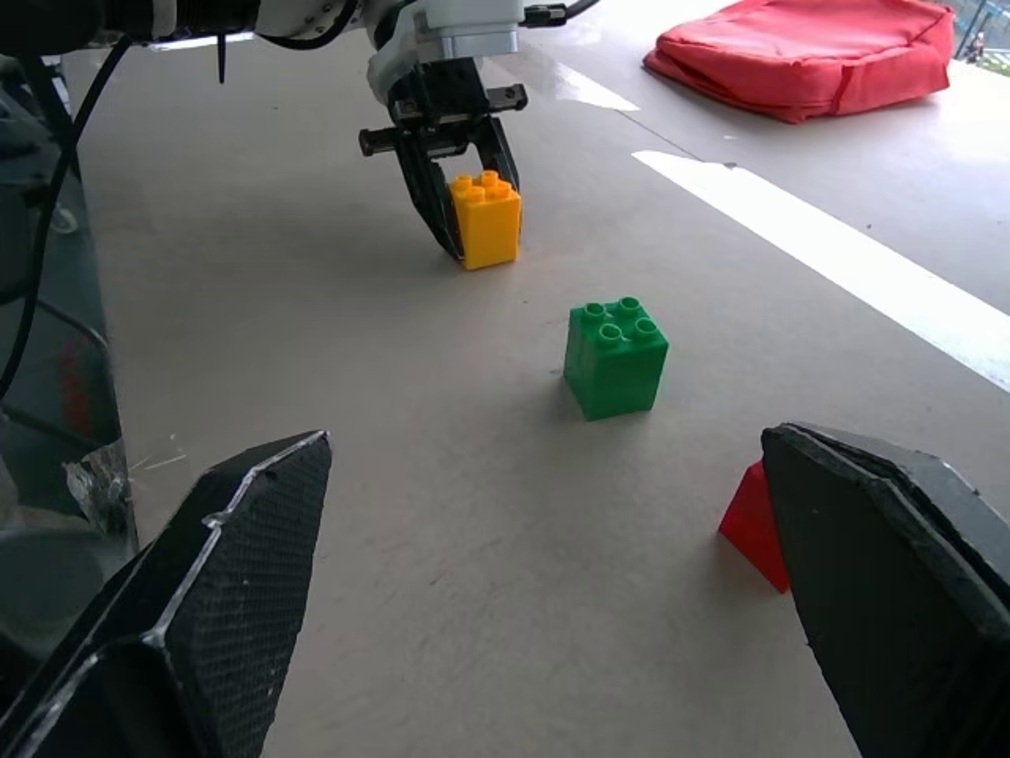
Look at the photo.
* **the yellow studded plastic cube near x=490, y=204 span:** 2 inches
